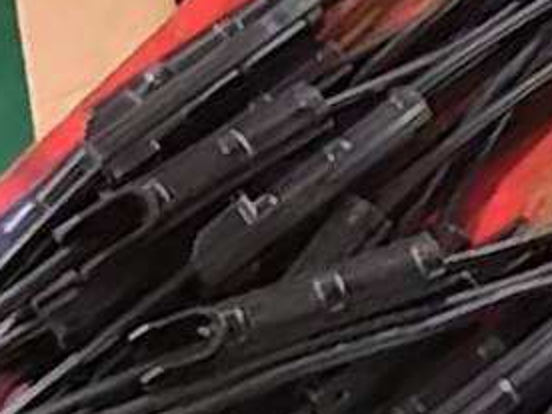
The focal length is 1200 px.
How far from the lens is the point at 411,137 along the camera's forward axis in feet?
2.091

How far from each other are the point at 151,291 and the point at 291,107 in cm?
12.0

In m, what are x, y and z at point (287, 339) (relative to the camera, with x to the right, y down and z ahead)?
(0.005, 0.063, 0.574)

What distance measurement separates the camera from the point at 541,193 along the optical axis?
665 mm

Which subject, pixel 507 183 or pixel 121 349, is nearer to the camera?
pixel 121 349

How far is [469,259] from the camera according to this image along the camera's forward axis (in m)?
0.590

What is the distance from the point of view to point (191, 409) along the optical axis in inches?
22.40

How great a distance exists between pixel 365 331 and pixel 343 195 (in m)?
0.078

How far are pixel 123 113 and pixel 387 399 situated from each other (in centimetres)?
19.5

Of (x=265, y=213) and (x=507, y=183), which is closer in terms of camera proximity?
(x=265, y=213)

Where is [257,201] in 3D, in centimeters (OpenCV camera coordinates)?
(-0.9, -0.3, 59.8)

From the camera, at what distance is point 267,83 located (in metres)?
0.638

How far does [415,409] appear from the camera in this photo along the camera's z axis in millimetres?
563

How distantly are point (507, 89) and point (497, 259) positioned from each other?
0.107 m

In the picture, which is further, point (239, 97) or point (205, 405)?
point (239, 97)

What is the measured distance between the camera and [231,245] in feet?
1.934

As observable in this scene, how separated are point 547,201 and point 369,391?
0.167 metres

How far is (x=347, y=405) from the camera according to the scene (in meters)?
0.572

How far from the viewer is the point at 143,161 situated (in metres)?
0.603

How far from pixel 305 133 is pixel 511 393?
0.555 feet

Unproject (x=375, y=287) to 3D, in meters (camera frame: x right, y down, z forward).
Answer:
(0.048, 0.039, 0.579)
